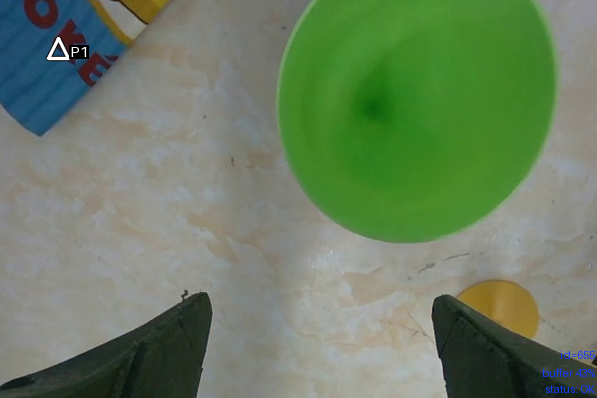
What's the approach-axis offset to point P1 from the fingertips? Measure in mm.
That'd be 176 mm.
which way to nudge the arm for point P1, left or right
Confirmed: left.
